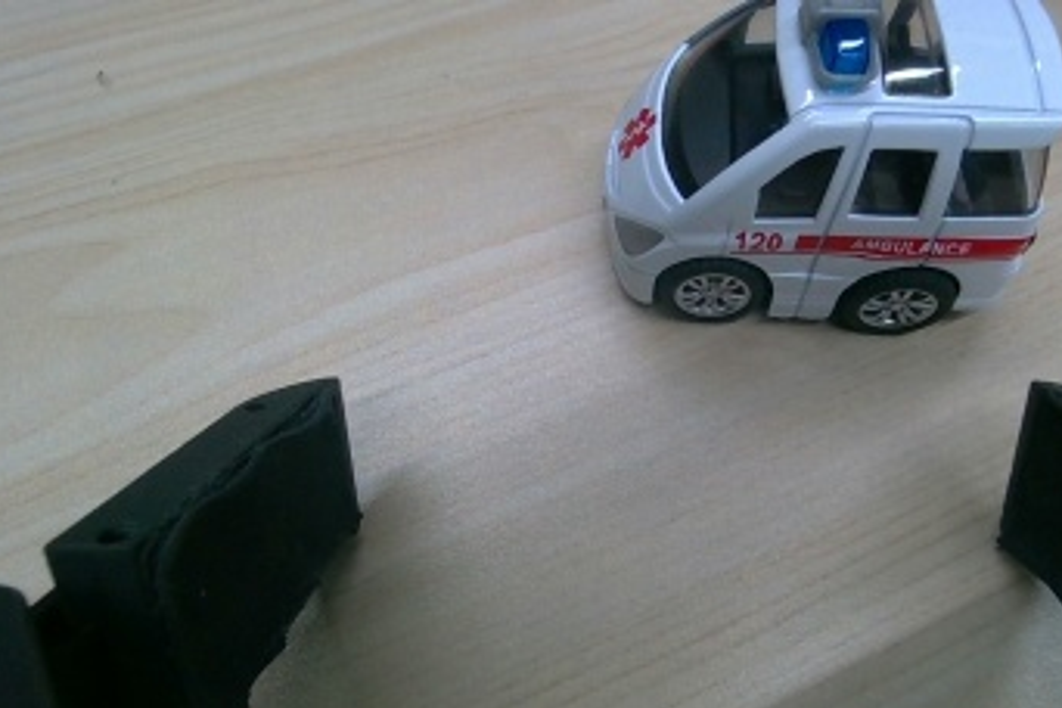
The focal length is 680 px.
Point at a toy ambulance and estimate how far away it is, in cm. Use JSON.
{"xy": [839, 166], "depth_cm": 8.3}
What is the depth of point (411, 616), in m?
0.092
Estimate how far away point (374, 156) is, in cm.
12.8
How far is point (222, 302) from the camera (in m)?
0.114
